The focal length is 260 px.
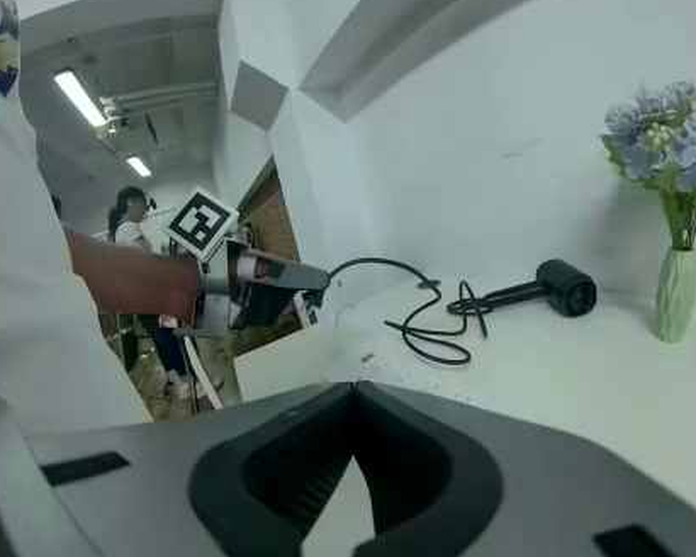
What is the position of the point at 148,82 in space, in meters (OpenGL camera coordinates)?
(-2.410, 2.253, -2.127)

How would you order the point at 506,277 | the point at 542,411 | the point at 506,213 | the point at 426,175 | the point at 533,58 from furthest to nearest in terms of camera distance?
the point at 426,175, the point at 506,277, the point at 506,213, the point at 533,58, the point at 542,411

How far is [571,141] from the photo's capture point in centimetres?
33.3

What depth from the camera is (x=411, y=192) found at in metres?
0.73

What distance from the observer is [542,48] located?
29.4cm

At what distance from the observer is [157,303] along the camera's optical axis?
0.25m

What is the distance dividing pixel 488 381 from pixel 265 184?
2317 millimetres

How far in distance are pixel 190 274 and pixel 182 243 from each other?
0.114 ft

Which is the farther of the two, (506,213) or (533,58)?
(506,213)

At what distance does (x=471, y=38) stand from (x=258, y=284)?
658mm

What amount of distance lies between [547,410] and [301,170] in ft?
3.21

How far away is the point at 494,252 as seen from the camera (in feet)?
1.84

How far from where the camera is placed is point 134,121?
270.4 cm

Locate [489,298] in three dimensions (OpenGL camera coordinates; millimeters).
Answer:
(264, -40, -443)

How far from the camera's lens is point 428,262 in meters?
0.78

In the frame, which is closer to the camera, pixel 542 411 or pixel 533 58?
pixel 542 411

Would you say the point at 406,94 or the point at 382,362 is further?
the point at 406,94

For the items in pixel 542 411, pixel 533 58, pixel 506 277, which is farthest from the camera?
pixel 506 277

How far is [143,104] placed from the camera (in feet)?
7.02

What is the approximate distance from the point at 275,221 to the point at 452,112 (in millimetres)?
2019

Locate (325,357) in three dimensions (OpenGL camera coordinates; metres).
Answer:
(-0.043, -0.147, -0.473)

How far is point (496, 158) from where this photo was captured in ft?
1.56

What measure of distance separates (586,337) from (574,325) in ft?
0.12
